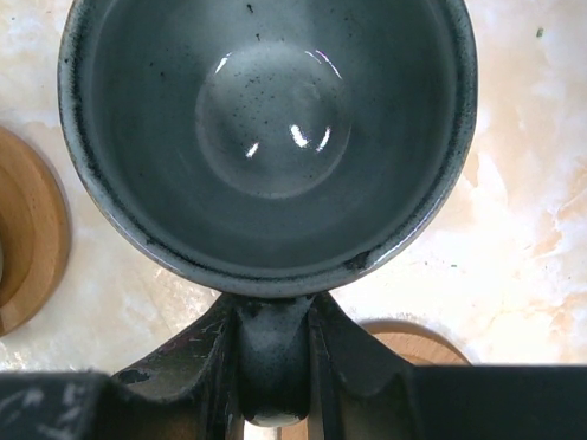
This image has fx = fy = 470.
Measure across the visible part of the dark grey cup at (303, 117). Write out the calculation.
Real size ≈ 8.9 cm
Edge pixels: (62, 117), (473, 117)
Apparent size = 473 - 62 = 411 px
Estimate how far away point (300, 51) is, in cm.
13.1
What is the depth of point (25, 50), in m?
0.174
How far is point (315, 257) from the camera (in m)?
0.109
